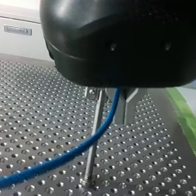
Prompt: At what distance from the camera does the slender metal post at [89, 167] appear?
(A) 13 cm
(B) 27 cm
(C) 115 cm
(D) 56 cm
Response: B

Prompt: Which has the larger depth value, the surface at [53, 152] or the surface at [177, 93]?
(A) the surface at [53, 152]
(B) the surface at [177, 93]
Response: B

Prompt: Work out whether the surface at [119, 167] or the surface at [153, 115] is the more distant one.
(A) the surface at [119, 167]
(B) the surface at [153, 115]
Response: B

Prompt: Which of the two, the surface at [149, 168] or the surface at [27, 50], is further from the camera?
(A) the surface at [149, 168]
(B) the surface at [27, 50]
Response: B

